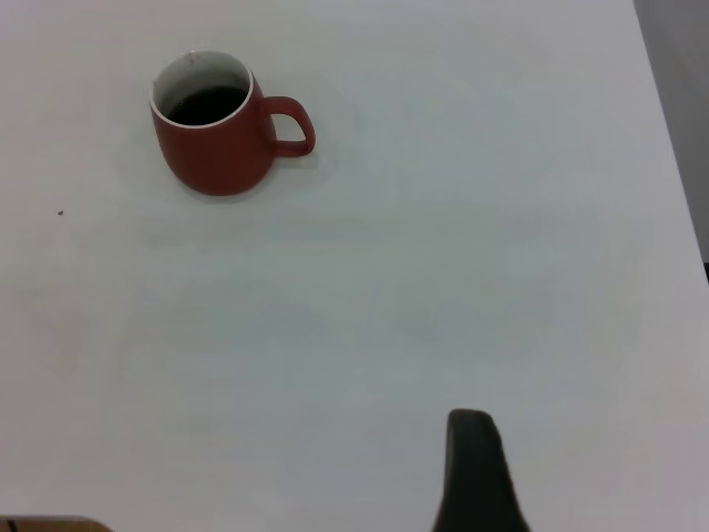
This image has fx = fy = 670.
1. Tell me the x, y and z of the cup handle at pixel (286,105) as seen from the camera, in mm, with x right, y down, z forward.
(-52, -139, 567)
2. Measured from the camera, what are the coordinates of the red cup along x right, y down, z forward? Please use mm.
(-103, -92, 543)
